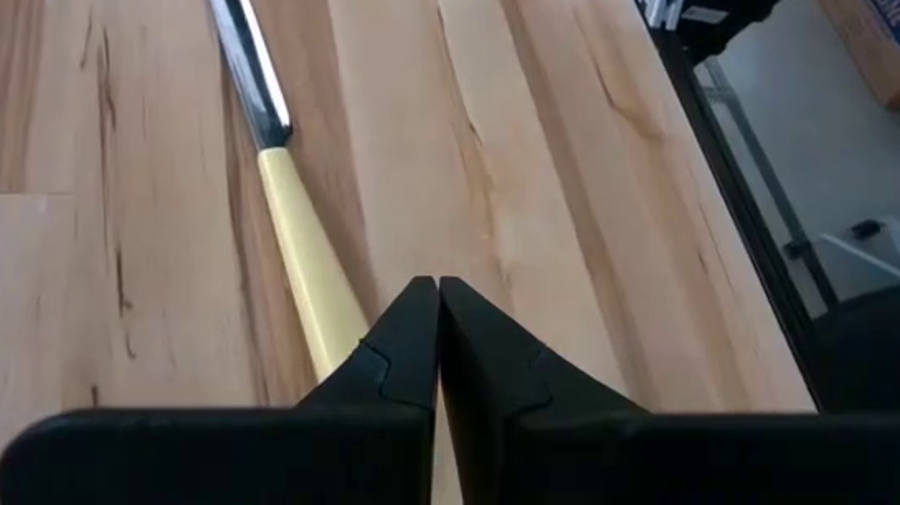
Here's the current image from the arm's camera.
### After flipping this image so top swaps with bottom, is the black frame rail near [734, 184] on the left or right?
right

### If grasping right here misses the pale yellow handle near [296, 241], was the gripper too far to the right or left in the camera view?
right

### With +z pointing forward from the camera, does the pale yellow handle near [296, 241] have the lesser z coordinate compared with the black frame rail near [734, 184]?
yes

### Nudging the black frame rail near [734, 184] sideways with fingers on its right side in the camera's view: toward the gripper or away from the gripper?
toward the gripper

